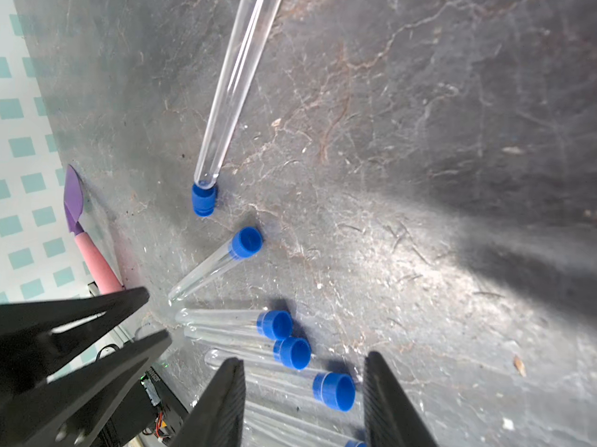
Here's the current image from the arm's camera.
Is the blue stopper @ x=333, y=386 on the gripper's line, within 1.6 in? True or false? false
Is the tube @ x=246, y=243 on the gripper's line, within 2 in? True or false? true
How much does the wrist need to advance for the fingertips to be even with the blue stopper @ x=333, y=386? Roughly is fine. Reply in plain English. The forward offset of the blue stopper @ x=333, y=386 from the gripper's fingertips along the tool axis is 4 cm.
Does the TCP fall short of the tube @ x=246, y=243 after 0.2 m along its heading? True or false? false
